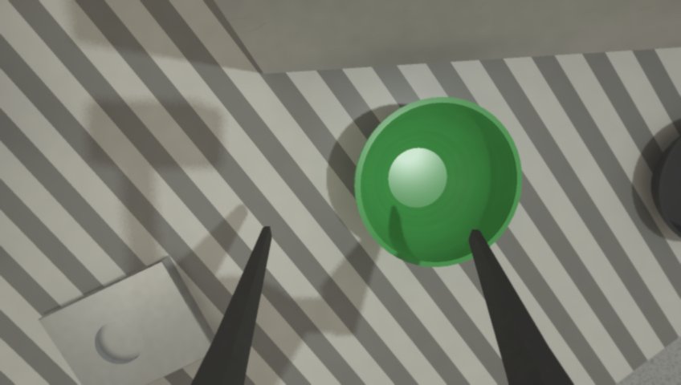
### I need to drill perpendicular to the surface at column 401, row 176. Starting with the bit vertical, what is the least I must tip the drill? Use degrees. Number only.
0

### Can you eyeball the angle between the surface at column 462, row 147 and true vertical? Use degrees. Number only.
43

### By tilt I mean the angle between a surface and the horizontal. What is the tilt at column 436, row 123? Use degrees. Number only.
53

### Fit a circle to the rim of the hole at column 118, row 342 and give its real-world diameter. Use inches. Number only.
1.0

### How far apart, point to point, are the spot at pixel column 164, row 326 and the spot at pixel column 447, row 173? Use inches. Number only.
7.4

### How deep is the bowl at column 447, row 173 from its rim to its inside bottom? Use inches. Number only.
1.4

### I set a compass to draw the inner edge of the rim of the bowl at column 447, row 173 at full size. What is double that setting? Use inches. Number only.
3.1

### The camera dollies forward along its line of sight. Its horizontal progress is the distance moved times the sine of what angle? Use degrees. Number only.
9

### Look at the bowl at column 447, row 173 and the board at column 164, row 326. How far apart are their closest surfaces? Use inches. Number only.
4.4

